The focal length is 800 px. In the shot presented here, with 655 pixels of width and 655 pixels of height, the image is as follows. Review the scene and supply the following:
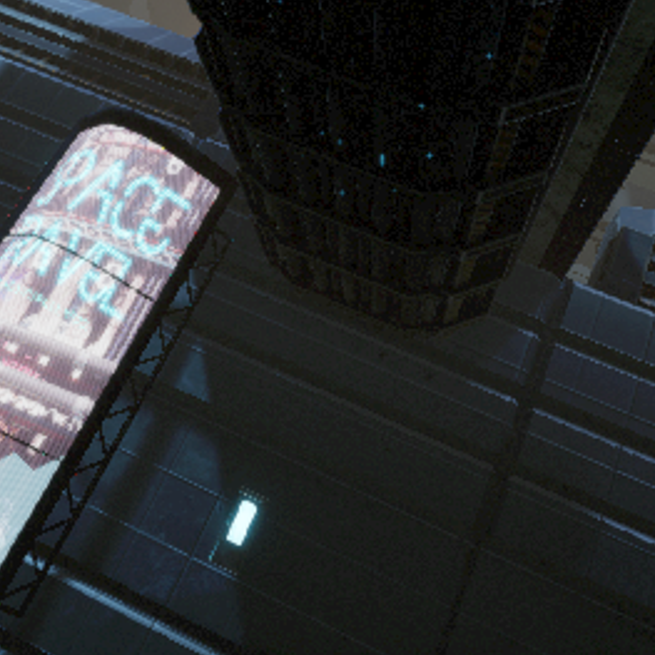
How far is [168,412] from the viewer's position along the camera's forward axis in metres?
11.3

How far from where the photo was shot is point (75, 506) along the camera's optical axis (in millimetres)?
11067

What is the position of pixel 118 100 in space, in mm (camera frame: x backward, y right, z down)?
(-13226, -3540, -3872)

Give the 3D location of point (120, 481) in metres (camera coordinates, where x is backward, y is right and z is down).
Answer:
(-11.12, -2.62, 1.84)

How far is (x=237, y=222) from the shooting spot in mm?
11834

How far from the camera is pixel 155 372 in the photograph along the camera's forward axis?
11173 mm

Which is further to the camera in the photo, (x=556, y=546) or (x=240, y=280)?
(x=240, y=280)

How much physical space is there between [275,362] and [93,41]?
22.2 ft

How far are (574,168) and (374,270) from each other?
2.61m

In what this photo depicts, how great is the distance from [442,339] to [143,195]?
4.92 m

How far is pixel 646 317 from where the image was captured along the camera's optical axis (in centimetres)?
1114

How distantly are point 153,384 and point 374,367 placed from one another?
299 centimetres

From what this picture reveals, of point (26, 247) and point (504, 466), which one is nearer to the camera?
point (504, 466)

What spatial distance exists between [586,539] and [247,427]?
14.6 feet

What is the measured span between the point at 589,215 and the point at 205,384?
18.1 feet

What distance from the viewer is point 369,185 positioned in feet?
24.0

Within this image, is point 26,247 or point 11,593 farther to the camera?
point 26,247

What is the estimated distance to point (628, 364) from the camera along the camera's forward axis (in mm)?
11065

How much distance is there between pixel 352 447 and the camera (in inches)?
428

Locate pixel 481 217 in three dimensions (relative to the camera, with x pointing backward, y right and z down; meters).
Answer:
(-7.32, 1.45, -1.04)

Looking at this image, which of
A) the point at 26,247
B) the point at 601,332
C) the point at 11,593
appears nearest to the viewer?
the point at 11,593

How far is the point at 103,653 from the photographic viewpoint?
10390 millimetres

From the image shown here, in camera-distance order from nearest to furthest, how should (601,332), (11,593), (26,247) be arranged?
(11,593) < (601,332) < (26,247)
